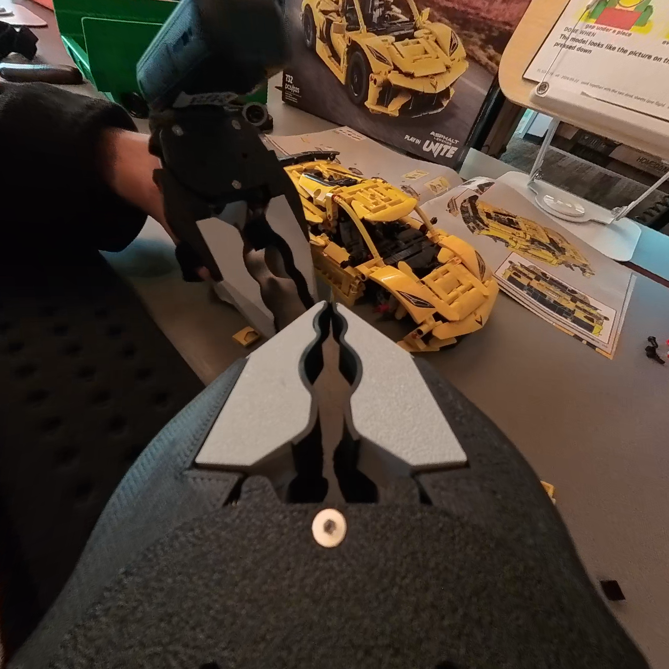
how far is pixel (7, 360) from pixel (276, 33) in real life
A rough figure will do. Tell me briefly.
Just about 23 cm.
In this picture, how far from the camera is pixel (7, 360)? A rough figure will do. Tell me briefly.
It's 17 cm away.
Looking at this photo, what's the depth of pixel (276, 33)? A rough figure will do. Tell me briefly.
12 cm, roughly.
Find the depth of pixel (1, 186). A rough figure will do. Tell me briefly.
It's roughly 18 cm from the lens.
What's nearer the camera in this picture, pixel (39, 93) or pixel (336, 122)? Tell me briefly.
pixel (39, 93)
How far from the camera would you say pixel (90, 328) is? A rough figure will do. Tell me briefly.
That's 19 cm.
Camera-to-pixel (618, 257) range? A rough figure will do. Tell me briefly.
Its depth is about 38 cm.
